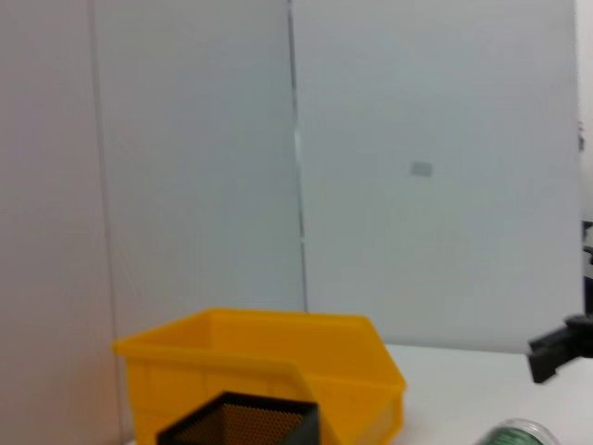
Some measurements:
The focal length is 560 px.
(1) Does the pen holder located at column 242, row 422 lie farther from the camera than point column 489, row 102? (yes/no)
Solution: no
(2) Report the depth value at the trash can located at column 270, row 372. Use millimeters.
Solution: about 417 mm
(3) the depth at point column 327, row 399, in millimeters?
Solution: about 534 mm
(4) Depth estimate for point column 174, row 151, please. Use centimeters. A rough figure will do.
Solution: about 66 cm
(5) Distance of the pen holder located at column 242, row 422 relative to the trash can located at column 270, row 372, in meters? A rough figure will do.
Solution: about 0.05 m
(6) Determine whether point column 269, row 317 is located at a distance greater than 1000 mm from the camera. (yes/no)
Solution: no
